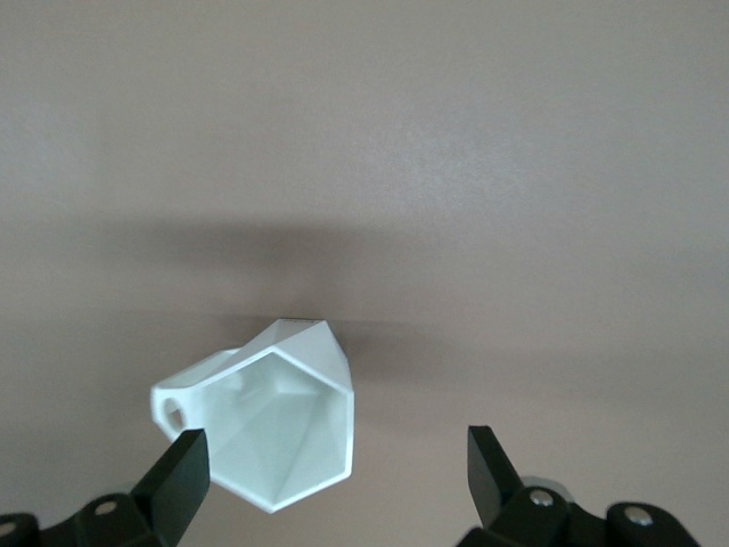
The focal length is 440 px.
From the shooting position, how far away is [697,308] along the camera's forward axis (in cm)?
29.9

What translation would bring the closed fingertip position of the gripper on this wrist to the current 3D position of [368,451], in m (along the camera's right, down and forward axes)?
(0.012, 0.068, 0.155)

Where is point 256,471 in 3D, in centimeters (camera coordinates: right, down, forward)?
(-5.8, 10.3, 23.0)

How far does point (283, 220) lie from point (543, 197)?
0.172 meters

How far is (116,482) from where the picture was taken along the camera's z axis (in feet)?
1.070

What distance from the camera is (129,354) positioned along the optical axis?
0.309 metres

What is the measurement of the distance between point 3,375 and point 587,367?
1.354ft

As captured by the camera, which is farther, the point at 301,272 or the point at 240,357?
the point at 301,272

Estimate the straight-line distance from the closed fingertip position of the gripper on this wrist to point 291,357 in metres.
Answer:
0.060

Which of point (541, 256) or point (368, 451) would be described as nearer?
point (541, 256)

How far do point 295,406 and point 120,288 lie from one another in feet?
0.476

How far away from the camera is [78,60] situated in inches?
10.88

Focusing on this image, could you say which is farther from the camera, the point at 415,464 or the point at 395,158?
the point at 415,464

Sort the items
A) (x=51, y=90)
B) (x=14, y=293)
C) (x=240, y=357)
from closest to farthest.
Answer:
(x=240, y=357), (x=51, y=90), (x=14, y=293)

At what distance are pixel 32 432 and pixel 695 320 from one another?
0.477 m

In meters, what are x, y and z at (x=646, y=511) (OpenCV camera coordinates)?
(0.061, 0.051, 0.095)

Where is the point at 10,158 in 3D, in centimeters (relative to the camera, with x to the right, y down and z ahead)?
(-23.4, -7.6, 28.6)

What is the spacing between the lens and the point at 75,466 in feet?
1.056

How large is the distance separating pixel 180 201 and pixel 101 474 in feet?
0.696

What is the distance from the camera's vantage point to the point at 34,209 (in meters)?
0.291

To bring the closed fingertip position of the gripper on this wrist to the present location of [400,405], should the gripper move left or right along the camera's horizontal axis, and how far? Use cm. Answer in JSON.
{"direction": "right", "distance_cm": 3.4}

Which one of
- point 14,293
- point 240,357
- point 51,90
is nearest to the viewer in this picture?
point 240,357

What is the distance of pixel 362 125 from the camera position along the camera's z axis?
11.10 inches

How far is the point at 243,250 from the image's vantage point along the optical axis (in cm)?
29.6

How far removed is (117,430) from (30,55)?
10.10 inches

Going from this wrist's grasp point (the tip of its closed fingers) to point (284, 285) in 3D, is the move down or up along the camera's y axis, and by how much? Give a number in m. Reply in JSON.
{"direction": "up", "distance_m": 0.053}

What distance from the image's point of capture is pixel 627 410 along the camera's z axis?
311 mm
